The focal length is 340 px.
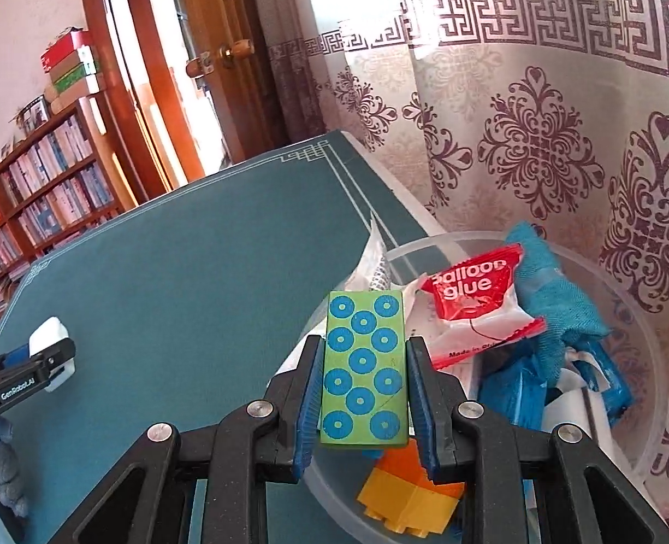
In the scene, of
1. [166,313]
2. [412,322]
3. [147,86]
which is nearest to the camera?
[412,322]

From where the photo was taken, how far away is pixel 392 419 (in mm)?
100

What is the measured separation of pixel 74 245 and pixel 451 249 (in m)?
0.699

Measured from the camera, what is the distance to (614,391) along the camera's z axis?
127mm

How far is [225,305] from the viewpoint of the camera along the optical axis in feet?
0.993

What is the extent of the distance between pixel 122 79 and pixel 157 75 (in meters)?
0.986

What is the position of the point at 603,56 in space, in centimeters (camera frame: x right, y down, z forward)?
(17.4, -14.1, 13.2)

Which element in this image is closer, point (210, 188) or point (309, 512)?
point (309, 512)

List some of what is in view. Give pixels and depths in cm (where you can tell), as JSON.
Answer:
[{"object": "green dotted block", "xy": [365, 368], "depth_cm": 11.2}, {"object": "clear tub", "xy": [632, 333]}]

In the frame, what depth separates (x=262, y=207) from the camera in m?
0.426

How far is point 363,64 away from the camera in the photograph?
388mm

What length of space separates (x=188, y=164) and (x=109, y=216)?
101.1 cm

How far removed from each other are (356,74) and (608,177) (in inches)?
13.83

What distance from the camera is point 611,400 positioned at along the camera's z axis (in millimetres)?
125

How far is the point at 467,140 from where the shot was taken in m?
0.244

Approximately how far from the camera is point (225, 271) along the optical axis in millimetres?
341

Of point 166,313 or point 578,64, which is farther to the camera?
point 166,313

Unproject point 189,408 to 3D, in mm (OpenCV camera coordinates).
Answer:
(-113, 105, 226)
